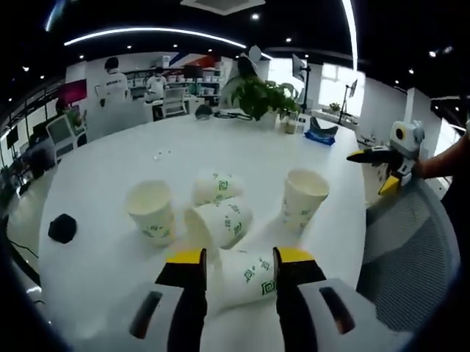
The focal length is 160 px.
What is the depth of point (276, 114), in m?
0.812
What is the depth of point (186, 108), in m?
2.834
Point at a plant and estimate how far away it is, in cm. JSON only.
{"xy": [258, 97], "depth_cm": 68.9}
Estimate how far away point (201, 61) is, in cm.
464.0
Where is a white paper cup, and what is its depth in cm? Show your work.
Location: (214, 186)
Edge pixels: (193, 189), (240, 180)
Size in the image = √((240 − 193)² + (189 − 180)²) = 48 px
Actual size ≈ 8.4 cm
Distance from the camera = focal length × actual size / size in the image = 160 × 8.4 / 48 = 28.0 cm
